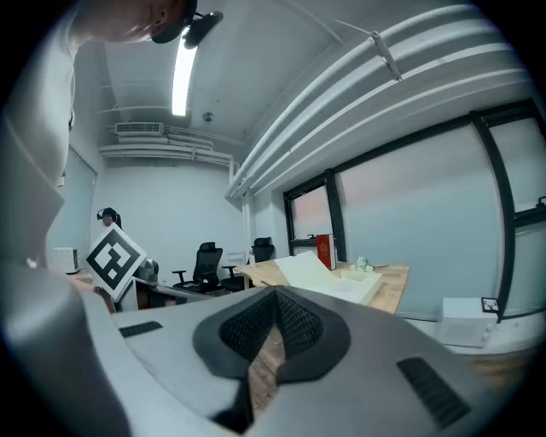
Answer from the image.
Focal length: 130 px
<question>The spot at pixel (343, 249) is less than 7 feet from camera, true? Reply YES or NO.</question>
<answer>YES</answer>
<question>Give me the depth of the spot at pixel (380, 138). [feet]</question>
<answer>approx. 2.8 feet</answer>
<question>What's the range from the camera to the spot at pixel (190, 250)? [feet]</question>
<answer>approx. 7.2 feet</answer>
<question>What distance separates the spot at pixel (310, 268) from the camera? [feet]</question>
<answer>approx. 2.4 feet</answer>
